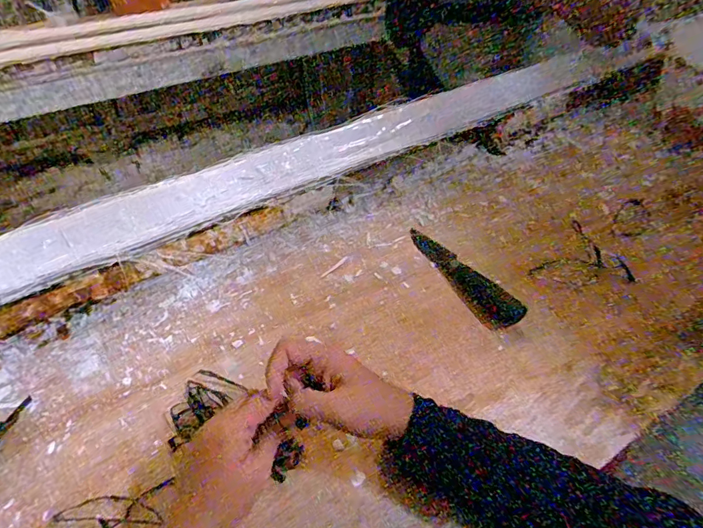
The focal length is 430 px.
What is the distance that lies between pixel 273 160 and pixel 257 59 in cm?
93.7

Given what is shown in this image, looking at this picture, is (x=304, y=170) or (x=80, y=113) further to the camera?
(x=80, y=113)

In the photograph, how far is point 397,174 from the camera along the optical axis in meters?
0.729

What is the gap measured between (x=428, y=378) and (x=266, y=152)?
0.400 meters

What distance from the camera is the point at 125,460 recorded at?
0.388 m

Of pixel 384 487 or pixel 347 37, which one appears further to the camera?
pixel 347 37

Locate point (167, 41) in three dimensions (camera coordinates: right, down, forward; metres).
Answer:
(-0.543, -0.657, 1.250)

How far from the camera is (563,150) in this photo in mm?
804

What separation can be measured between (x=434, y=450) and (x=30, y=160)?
1.570 m

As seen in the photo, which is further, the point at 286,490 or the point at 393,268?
the point at 393,268

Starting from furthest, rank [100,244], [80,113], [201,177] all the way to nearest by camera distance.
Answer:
[80,113]
[201,177]
[100,244]

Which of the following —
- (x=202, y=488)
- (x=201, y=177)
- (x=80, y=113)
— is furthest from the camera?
(x=80, y=113)

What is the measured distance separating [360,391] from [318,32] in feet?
4.507

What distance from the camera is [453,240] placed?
62.5 centimetres

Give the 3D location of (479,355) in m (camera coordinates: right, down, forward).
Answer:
(0.142, 0.101, 0.493)

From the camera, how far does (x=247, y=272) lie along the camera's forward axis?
569 millimetres

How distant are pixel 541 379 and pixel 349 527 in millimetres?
246

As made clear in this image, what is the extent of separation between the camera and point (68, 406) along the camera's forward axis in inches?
16.88

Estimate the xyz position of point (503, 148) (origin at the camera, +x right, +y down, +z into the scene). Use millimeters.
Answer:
(280, -216, 826)

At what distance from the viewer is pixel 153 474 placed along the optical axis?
378 mm

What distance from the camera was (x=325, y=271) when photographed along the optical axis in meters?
0.580

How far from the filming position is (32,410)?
1.392ft

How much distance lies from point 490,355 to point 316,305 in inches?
8.17
